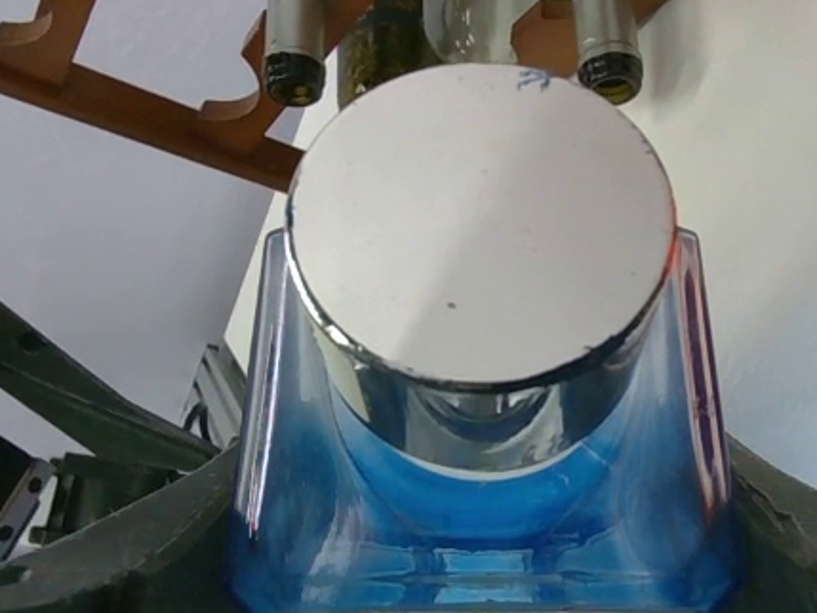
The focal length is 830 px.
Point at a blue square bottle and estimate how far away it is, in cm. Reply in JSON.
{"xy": [484, 539], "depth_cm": 8.7}
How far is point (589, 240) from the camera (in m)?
0.074
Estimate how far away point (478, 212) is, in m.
0.076
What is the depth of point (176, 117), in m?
0.506
